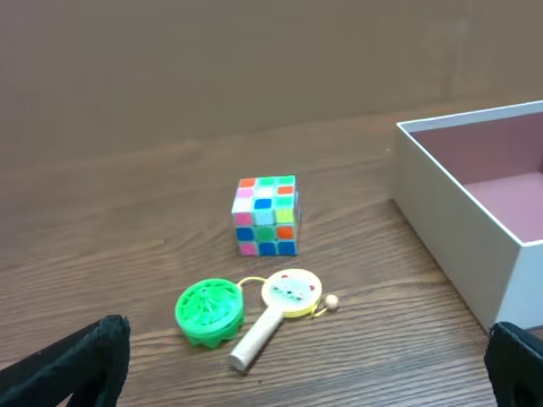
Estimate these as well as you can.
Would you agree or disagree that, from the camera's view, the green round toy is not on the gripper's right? Agree
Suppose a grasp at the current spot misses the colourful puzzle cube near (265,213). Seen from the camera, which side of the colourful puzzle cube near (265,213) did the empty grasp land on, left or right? Right
